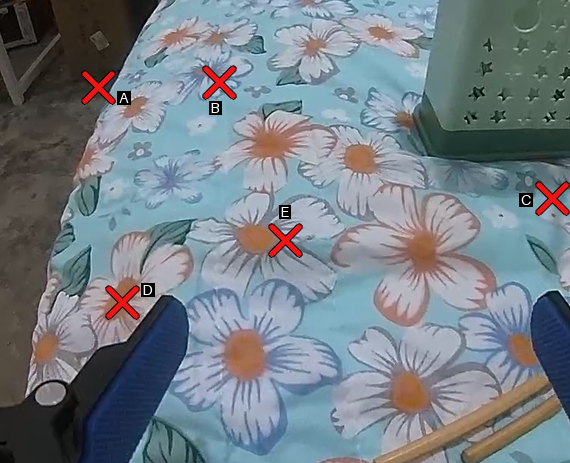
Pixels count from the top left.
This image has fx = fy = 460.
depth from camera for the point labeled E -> 8.3 inches.
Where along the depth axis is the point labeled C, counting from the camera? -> 9.0 inches.
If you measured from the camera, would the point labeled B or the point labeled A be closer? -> The point labeled B.
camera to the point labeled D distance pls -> 8.0 inches.
